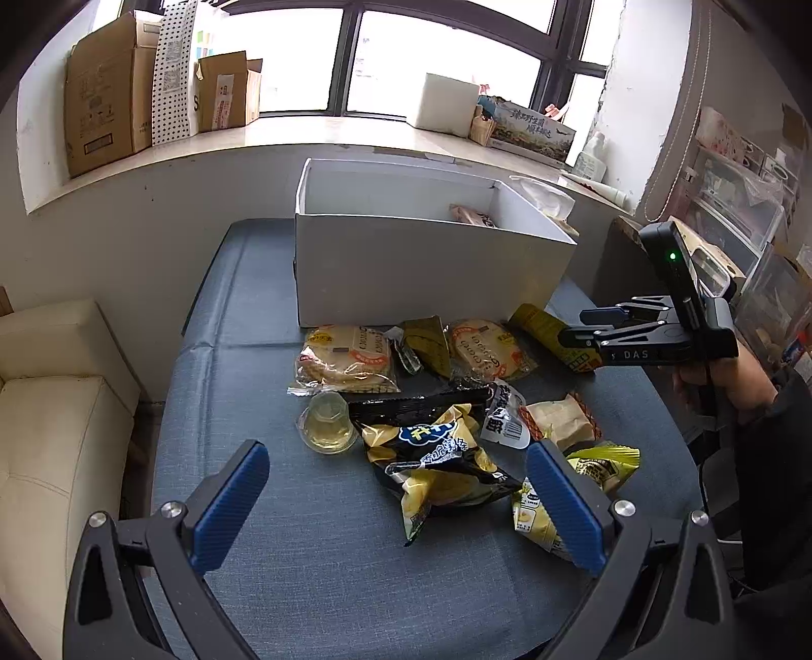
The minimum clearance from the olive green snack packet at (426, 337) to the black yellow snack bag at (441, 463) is 5 centimetres.
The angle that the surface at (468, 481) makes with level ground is 48 degrees.
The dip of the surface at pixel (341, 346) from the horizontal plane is 9 degrees.
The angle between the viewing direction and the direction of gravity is 48 degrees.
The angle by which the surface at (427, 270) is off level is 89 degrees.
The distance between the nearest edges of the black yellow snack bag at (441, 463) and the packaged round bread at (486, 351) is 6 centimetres.
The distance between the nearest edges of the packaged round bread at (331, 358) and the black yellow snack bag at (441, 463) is 3 centimetres.
